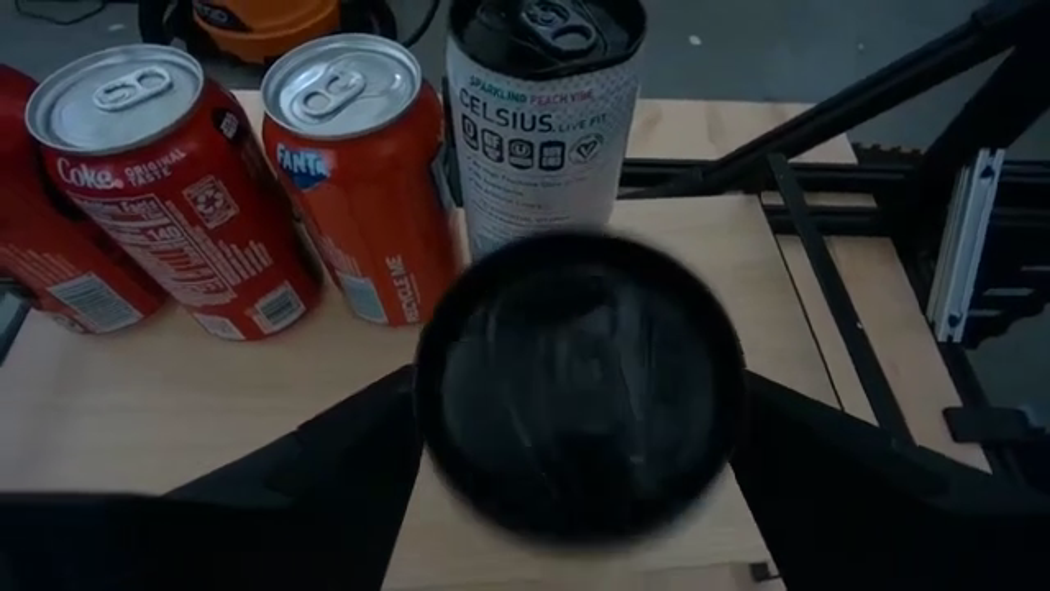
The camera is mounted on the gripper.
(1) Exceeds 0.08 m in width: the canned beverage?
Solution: Nope
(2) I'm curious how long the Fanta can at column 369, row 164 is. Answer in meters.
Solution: It measures roughly 0.125 m.
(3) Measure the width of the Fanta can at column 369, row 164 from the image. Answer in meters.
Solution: About 0.052 m across.
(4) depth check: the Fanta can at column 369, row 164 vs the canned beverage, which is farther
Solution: The Fanta can sits farther back.
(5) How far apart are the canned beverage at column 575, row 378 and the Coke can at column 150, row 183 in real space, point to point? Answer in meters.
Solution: The distance is about 0.163 m.
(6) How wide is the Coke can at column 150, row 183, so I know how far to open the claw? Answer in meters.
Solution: About 0.065 m, judging by the image.
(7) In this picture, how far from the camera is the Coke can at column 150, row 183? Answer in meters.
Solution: 0.172 m from the camera.
